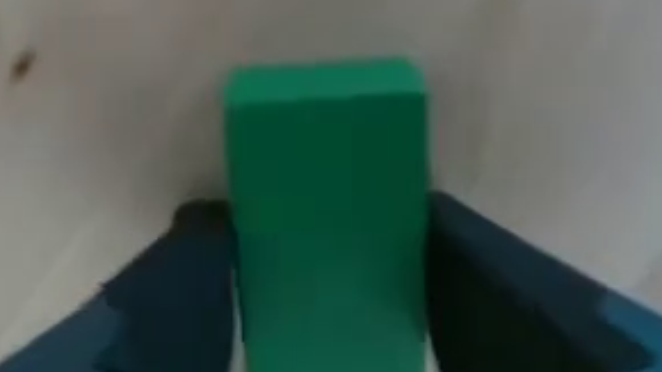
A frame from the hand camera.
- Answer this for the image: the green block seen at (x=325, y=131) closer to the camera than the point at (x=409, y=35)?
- Yes.
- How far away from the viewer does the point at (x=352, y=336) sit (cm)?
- 10.2 cm.
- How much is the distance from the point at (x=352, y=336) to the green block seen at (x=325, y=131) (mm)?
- 29 mm.
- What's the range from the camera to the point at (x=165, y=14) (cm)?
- 10.4 cm.
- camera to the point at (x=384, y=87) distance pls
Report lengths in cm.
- 9.2 cm.
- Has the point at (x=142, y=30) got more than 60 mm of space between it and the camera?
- Yes.
